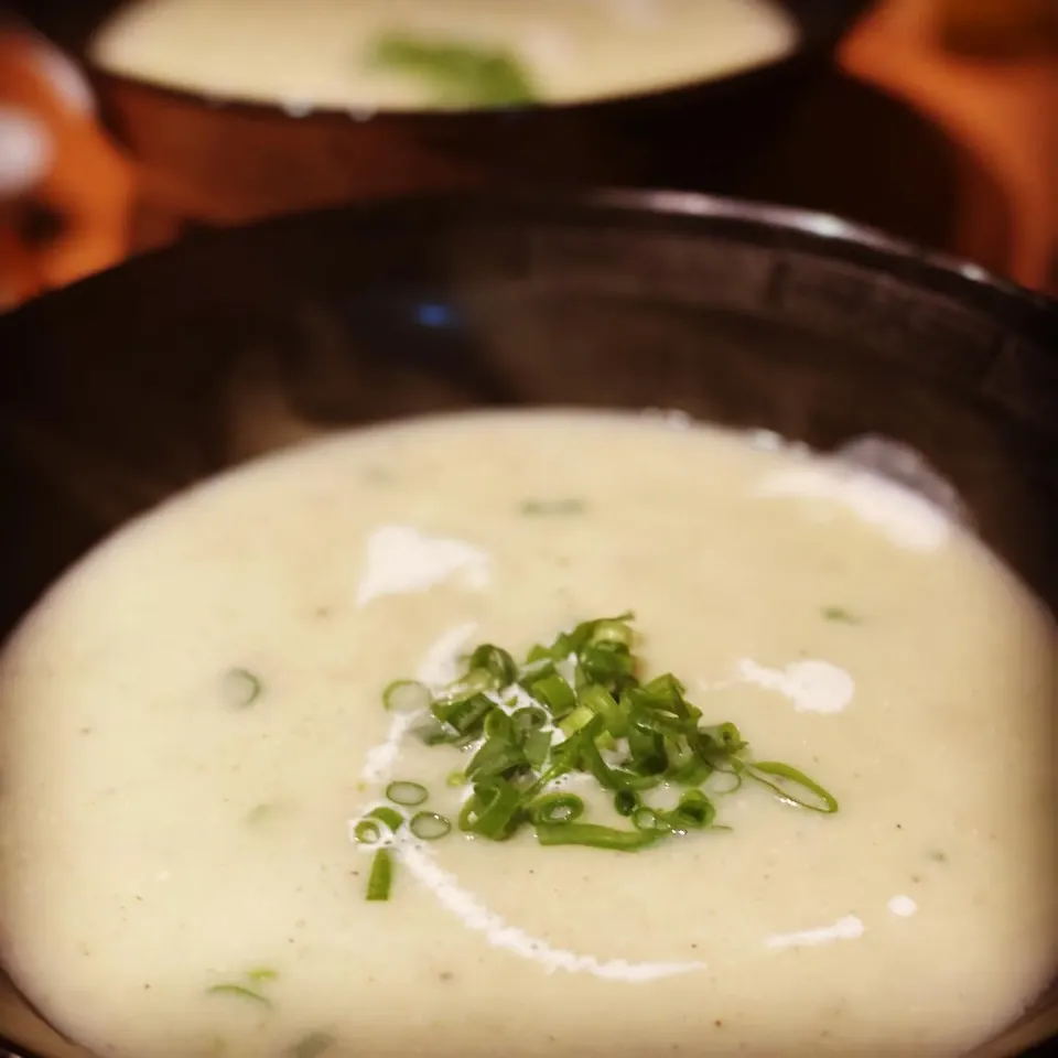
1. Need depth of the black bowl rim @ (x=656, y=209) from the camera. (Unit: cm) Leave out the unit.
29
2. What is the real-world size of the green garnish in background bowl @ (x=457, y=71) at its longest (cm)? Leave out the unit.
3
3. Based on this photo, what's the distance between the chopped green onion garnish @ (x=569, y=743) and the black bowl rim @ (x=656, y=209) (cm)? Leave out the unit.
9
